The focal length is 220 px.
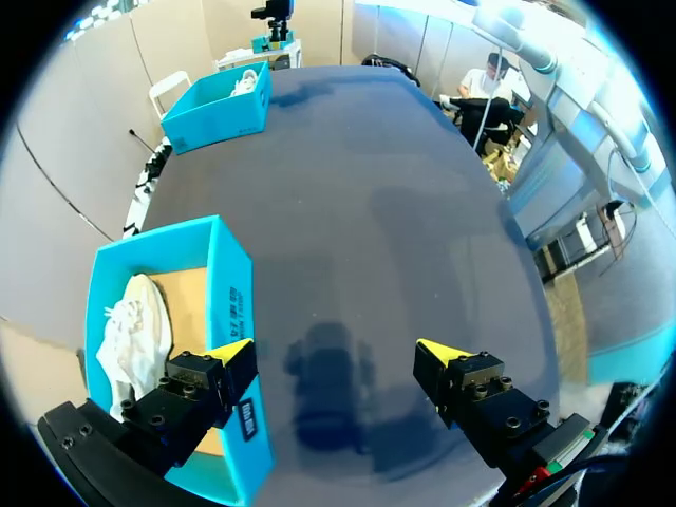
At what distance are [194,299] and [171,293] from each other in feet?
0.206

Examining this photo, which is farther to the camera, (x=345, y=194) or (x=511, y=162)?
(x=511, y=162)

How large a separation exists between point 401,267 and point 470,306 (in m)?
0.155

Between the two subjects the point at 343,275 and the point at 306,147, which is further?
the point at 306,147

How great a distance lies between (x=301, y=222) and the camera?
41.8 centimetres

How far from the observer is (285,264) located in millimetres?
382

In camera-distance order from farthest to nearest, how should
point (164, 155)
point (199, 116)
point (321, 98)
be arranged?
point (164, 155), point (321, 98), point (199, 116)

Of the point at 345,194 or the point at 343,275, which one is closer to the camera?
the point at 343,275

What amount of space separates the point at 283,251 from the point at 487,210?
1.586ft

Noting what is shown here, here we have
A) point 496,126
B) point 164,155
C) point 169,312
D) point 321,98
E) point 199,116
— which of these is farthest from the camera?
point 164,155

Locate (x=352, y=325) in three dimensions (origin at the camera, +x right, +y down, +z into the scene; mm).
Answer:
(25, 106, 342)

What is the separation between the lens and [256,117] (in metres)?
0.498

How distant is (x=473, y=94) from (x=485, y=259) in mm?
2214

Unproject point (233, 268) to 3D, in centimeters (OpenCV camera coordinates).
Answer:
(-14.3, 1.4, 29.0)

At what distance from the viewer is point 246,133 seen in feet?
1.764

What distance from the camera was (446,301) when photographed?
1.182 ft

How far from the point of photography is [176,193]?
454 mm

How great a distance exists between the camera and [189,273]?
0.364m

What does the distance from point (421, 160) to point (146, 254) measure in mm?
647

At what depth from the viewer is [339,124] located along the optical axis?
56.5 centimetres

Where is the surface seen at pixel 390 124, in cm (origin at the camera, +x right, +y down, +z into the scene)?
(16.4, -41.0, 57.8)

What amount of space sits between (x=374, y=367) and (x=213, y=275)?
0.264 metres

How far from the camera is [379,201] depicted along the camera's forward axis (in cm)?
44.5
